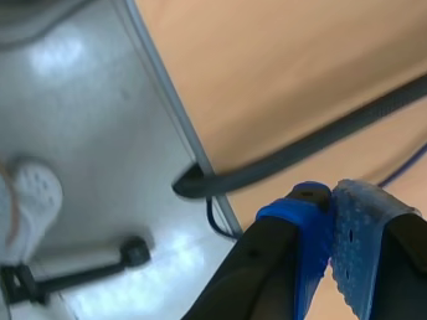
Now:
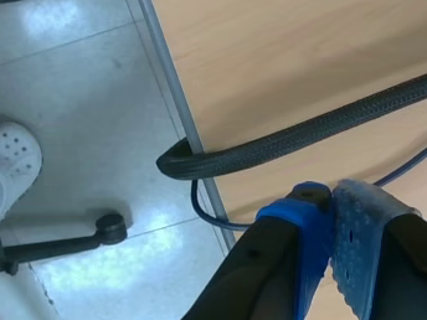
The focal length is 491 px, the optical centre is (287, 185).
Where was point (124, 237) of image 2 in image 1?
[148, 260]
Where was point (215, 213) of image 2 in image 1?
[231, 230]
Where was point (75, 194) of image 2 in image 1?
[96, 223]
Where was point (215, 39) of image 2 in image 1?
[214, 68]
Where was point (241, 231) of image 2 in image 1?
hidden
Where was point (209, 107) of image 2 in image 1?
[215, 131]
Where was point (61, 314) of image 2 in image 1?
out of view
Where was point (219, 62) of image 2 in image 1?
[220, 89]
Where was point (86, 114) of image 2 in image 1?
[100, 145]
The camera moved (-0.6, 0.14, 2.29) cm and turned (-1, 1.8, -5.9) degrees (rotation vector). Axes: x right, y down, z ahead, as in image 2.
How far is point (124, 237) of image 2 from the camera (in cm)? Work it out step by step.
In image 1: (148, 260)
Lens distortion: small
Without the rotation = (148, 260) rotated by (1, -1.8, 5.9) degrees = (125, 236)
Parallax in x = 125 − 124 = 1 px, too small to triangulate
Estimated depth ≈ 110.4 cm
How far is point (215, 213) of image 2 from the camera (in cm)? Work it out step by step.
In image 1: (231, 230)
Lens distortion: small
Without the rotation = (231, 230) rotated by (1, -1.8, 5.9) degrees = (212, 215)
Parallax in x = 212 − 215 = -3 px, too small to triangulate
Estimated depth ≈ 34.8 cm
